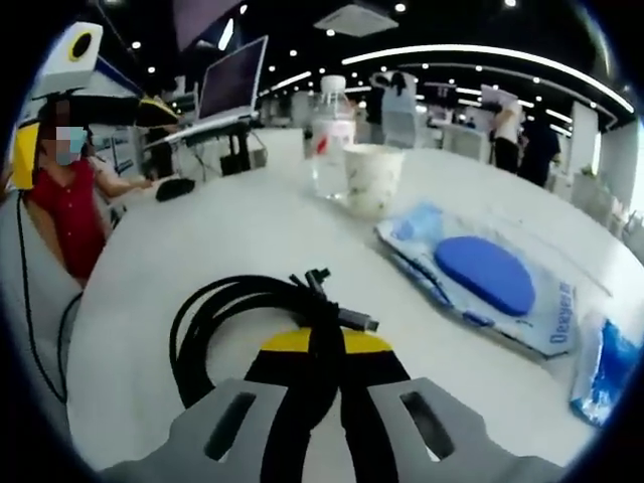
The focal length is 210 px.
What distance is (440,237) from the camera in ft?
0.62

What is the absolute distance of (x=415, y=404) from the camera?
48 mm

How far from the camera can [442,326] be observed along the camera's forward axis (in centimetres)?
11.8

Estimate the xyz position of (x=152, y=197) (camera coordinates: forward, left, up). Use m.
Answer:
(0.388, 0.424, 0.097)

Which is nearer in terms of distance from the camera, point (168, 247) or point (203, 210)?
point (168, 247)

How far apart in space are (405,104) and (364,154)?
2.56 meters

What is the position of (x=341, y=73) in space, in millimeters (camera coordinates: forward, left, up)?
(4002, -372, 3902)

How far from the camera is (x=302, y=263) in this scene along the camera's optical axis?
182mm

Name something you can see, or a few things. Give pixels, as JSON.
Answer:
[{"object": "coiled black cable", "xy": [257, 332]}]

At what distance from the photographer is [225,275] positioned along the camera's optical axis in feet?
0.55

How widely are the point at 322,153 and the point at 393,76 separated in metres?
2.89

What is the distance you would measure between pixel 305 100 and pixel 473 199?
5.22 metres

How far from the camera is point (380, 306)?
0.455 ft

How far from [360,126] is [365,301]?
9.086 ft

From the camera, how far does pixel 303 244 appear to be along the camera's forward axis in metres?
0.21

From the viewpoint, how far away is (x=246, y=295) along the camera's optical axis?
0.14 metres

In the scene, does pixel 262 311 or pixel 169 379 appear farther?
pixel 262 311

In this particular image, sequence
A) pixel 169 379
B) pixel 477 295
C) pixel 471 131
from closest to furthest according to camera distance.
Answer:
pixel 169 379 < pixel 477 295 < pixel 471 131
